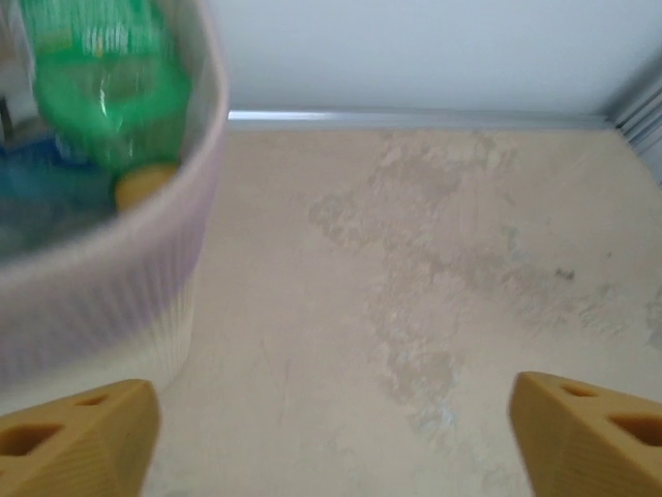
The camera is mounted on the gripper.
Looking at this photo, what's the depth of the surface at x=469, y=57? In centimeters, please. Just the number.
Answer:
64.9
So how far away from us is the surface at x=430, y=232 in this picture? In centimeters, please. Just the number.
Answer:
52.8
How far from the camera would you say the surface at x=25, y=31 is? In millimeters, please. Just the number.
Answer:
151
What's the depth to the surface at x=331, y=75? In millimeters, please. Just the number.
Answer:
620
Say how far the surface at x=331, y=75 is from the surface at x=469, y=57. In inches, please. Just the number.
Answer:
9.0
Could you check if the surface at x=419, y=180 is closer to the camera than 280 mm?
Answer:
nope
